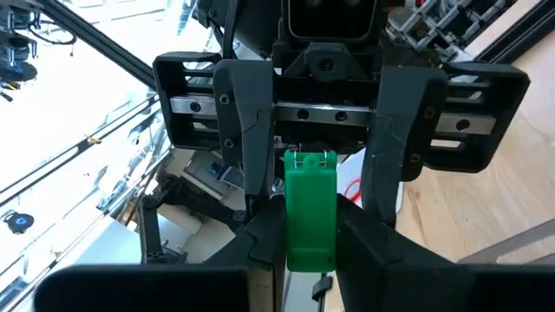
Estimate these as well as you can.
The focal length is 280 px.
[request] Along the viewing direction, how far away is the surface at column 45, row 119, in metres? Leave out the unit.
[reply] 2.93
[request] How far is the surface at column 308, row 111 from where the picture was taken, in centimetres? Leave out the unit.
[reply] 14
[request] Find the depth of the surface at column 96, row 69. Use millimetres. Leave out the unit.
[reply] 3303
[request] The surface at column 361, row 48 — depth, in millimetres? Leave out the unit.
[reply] 143
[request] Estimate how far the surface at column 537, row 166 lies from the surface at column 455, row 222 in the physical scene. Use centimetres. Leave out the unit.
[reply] 11
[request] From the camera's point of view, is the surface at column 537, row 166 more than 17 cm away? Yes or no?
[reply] yes
